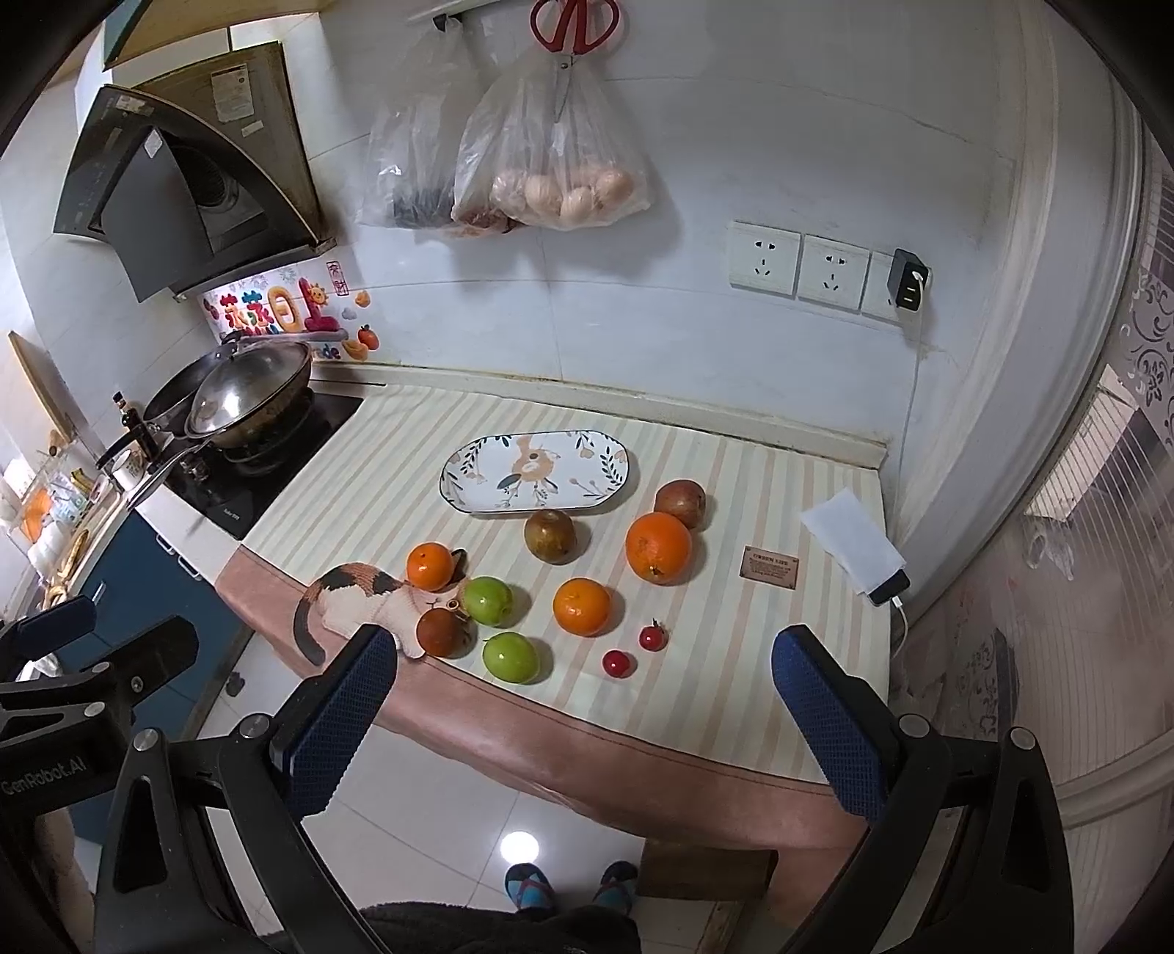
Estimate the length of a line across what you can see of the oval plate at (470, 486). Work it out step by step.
True span ~ 28.2 cm
Opposite edges: (440, 478), (630, 468)
Span in the image = sqrt((630 - 440)**2 + (478 - 468)**2) = 190 px
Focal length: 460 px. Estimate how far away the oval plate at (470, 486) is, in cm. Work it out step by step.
Distance = focal length * true span / span in the image = 460 * 28.2 / 190 = 68.3 cm
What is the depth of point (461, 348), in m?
0.785
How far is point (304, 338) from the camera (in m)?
0.916
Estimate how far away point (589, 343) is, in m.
0.687
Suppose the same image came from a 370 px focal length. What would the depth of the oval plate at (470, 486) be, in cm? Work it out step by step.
Distance = focal length * true span / span in the image = 370 * 28.2 / 190 = 54.9 cm
